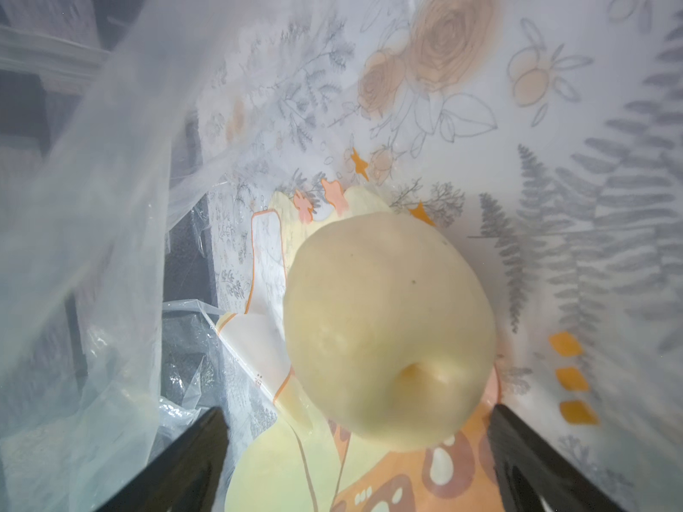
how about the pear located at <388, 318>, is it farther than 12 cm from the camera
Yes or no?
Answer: no
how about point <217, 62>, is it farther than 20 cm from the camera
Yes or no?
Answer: yes
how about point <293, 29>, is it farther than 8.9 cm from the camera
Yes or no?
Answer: yes
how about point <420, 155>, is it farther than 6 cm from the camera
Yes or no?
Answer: yes
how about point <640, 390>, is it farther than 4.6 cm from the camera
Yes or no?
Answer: yes
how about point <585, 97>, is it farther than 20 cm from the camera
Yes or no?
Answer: no
